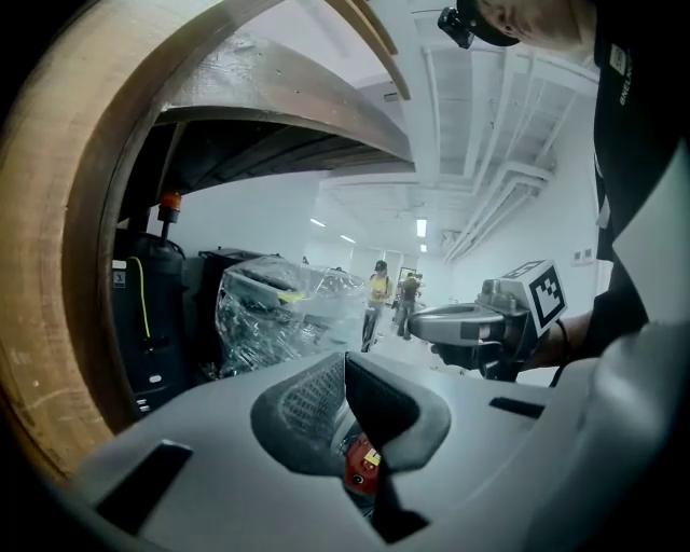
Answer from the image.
Q: The surface at (x=452, y=146) vs the surface at (x=287, y=375): how much deeper into the scene is the first?
A: approx. 46.2 in
Q: depth from camera for the surface at (x=408, y=147)
A: approx. 47.0 in
Q: Estimate depth: the surface at (x=276, y=336).
A: approx. 20.2 in
Q: Say the depth of the surface at (x=368, y=188).
A: approx. 89.4 in
Q: Which is further into the scene, the surface at (x=358, y=398) or the surface at (x=451, y=333)?
A: the surface at (x=451, y=333)
Q: distance from the surface at (x=358, y=398) to the surface at (x=287, y=375)?
A: approx. 2.0 in
